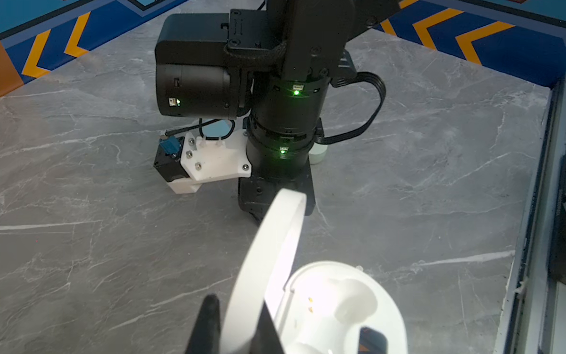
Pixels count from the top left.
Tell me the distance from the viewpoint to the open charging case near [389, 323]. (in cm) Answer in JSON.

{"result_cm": 11.8}

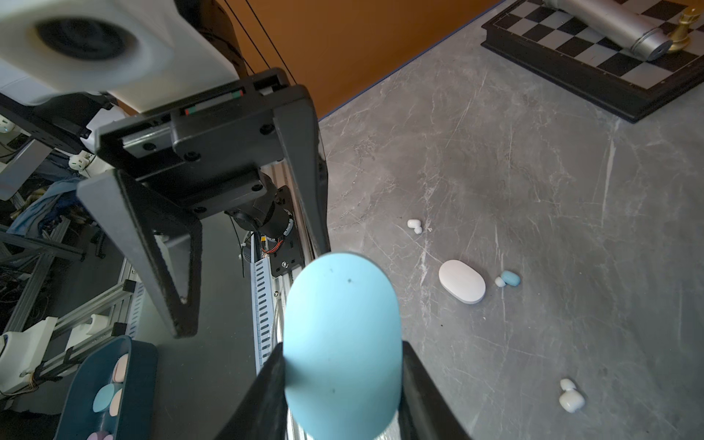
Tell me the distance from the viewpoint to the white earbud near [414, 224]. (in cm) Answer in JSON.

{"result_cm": 40.1}

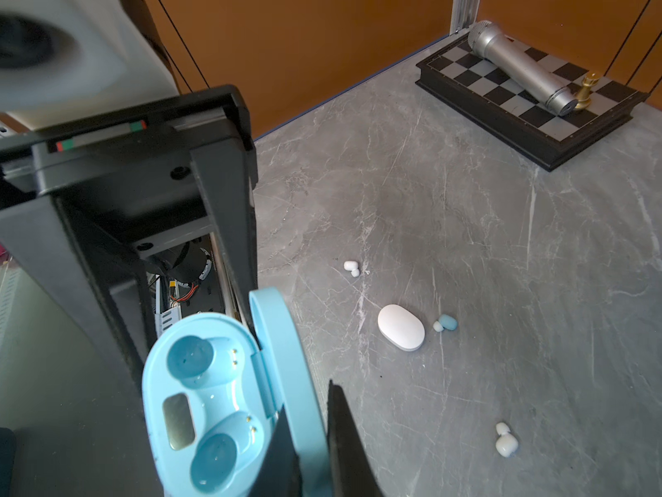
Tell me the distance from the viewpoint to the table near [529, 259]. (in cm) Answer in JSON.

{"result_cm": 38.4}

